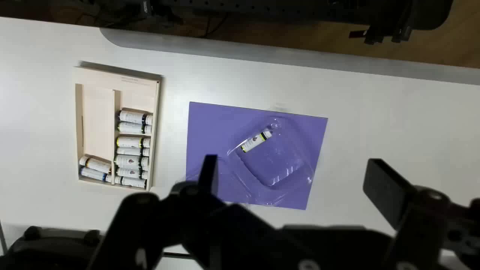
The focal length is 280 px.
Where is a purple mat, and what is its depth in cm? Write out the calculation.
Pixel: (204, 127)
Opposite edges: (186, 149), (317, 164)
Span in pixels = √((317 - 186)² + (164 - 149)²) = 132 px
True span ≈ 32.9 cm
Depth = focal length × true span / span in pixels = 280 × 32.9 / 132 = 69.8 cm
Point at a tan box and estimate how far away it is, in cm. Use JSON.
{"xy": [135, 77], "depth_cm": 59.8}
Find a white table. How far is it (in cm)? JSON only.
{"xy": [375, 112], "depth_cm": 64.9}
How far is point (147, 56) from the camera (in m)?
0.601
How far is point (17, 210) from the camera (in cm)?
74.8
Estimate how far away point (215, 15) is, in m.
0.587
